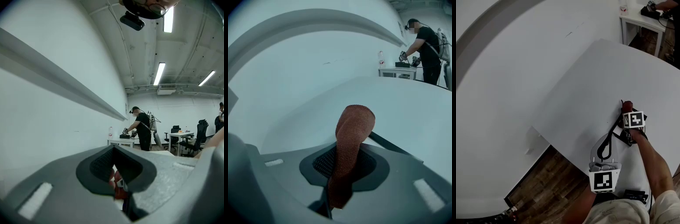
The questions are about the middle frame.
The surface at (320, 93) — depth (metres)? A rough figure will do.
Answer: Close to 0.60 m.
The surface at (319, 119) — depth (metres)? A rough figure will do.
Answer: Close to 0.24 m.
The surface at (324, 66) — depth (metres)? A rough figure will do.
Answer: Close to 0.53 m.
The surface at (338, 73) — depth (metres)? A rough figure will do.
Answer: Close to 0.61 m.
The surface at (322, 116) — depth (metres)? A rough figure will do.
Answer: Close to 0.25 m.
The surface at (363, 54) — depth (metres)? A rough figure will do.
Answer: Close to 0.65 m.
